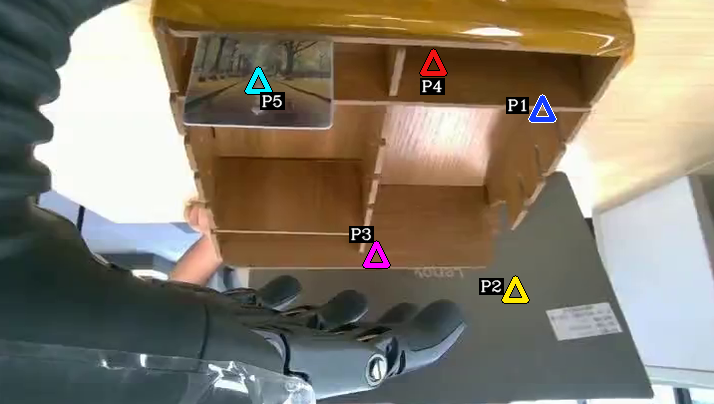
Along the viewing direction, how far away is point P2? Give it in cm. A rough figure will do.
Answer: About 42 centimeters
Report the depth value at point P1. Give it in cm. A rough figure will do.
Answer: About 20 centimeters
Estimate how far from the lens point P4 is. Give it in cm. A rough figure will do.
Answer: About 20 centimeters
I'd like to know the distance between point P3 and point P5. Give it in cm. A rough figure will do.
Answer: About 16 centimeters
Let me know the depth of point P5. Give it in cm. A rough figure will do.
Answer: About 16 centimeters
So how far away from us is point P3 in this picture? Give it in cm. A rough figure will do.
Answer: About 29 centimeters
